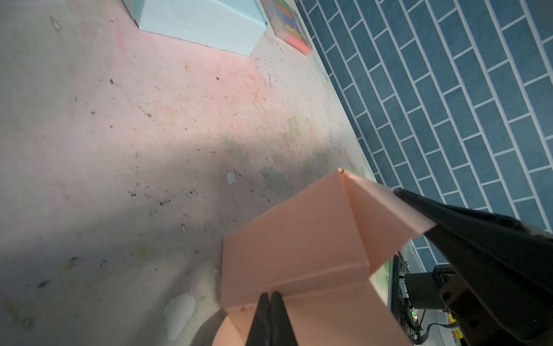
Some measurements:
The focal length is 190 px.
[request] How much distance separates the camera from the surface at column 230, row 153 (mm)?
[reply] around 186 millimeters
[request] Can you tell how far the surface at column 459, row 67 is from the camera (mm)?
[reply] around 493 millimeters
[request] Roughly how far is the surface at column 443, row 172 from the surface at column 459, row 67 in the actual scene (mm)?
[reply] around 259 millimeters
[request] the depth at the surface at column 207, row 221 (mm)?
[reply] around 146 millimeters
